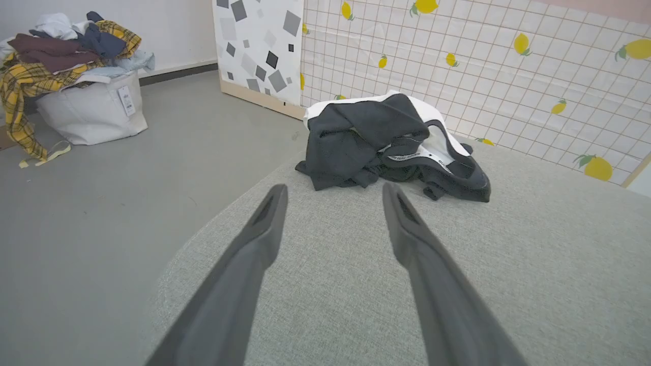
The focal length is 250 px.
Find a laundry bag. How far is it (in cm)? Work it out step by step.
Pixel: (86, 109)
Opposite edges: (49, 126), (142, 101)
Size in the image = √((142 − 49)² + (126 − 101)²) = 96 px
Real size ≈ 37.8 cm
Distance from the camera = focal length × real size / size in the image = 250 × 37.8 / 96 = 98.4 cm
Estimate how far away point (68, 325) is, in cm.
49.0
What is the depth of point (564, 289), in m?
0.22
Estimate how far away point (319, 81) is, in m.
1.15
